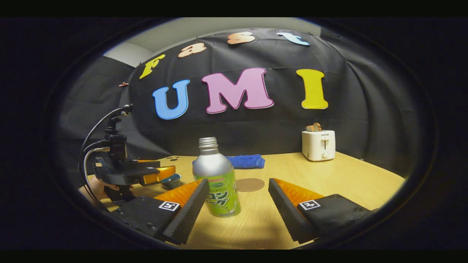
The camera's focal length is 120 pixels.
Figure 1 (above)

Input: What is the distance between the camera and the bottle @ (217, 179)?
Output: 15.5 centimetres
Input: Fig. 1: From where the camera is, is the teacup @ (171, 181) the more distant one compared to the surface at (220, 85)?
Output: No
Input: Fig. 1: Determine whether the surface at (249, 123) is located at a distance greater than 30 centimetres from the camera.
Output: Yes
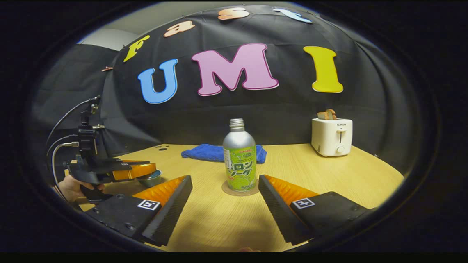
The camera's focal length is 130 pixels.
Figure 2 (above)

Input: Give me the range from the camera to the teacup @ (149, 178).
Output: 23.1 centimetres
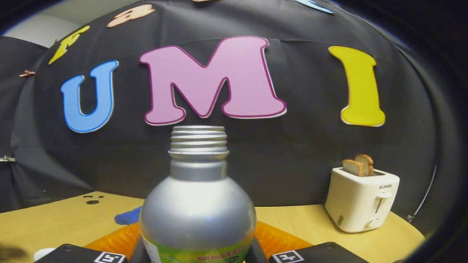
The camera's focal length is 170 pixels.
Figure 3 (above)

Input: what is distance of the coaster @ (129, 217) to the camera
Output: 30.6 centimetres
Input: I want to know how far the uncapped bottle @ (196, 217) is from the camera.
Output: 6.7 centimetres
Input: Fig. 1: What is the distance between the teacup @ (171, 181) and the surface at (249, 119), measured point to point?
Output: 49.9 centimetres
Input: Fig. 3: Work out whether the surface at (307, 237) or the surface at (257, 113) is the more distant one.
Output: The surface at (257, 113)
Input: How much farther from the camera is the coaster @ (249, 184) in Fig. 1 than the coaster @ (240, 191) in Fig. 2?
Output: 6.6 centimetres
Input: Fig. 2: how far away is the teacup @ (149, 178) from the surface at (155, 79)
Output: 62.8 centimetres
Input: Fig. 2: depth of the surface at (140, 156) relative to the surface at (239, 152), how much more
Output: 28.1 centimetres
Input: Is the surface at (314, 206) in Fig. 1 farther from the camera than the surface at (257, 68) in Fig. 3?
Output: No
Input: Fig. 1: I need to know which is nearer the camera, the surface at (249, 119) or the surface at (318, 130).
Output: The surface at (318, 130)
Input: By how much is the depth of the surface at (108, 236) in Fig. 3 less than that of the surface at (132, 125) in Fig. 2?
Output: 52.3 centimetres
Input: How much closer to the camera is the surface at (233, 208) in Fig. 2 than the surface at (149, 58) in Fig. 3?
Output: 19.0 centimetres
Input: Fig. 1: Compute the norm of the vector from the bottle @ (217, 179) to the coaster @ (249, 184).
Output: 20.7 centimetres
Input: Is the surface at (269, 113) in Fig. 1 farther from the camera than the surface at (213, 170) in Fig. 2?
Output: Yes
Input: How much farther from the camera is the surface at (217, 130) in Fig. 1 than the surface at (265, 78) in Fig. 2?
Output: 19.0 centimetres
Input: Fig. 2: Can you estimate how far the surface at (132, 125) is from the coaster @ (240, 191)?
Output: 77.1 centimetres
